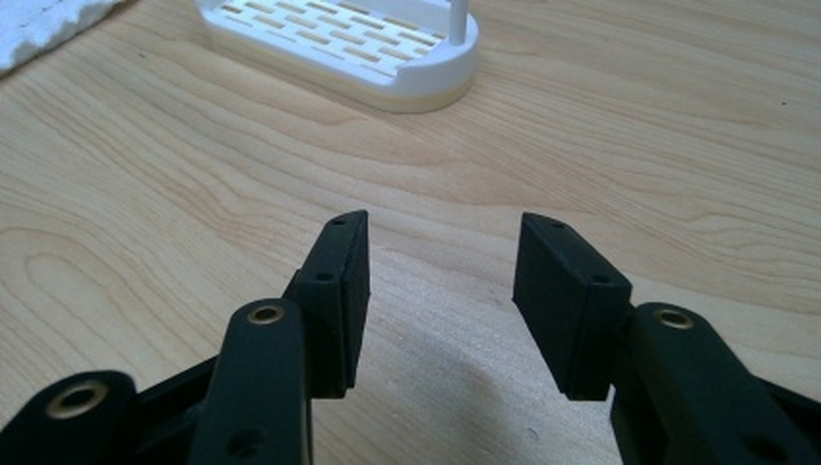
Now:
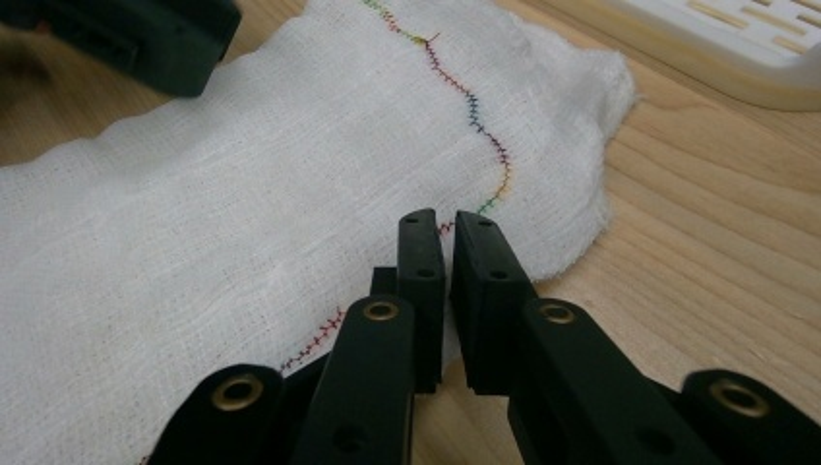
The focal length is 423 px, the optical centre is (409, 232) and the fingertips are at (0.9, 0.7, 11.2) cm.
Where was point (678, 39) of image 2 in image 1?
[332, 74]
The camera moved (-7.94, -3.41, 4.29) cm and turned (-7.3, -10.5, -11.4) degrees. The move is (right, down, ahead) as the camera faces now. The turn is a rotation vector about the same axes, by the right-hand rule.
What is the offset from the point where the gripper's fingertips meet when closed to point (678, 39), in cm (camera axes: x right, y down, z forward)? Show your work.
Match in image 1: (332, 74)
Lens distortion: small
With the camera's turn undone = (332, 74) rotated by (7.3, 10.5, 11.4) degrees = (447, 6)
Parallax in x = 447 − 678 = -231 px
Pixels from centre = 447 − 409 = 38 px
Depth = (focal length × move right − pixels from centre × move ahead) ÷ parallax = (423 × (-7.94) − 38 × 4.29) ÷ (-231) = (-3358.62 − 163.02) ÷ (-231) = -3521.64 ÷ (-231) = 15.2 cm
Right of the camera = (x − centre x) × depth ÷ focal length = (678 − 409) × 15.2 ÷ 423 = 9.7 cm
Down from the camera = (y − centre y) × depth ÷ focal length = (39 − 232) × 15.2 ÷ 423 = -6.9 cm
From the fingertips = (right, down, depth) − fingertips = (9.7, -6.9, 15.2) − (0.9, 0.7, 11.2) = (8.8, -7.6, 4.0) cm
Between the fingers? no
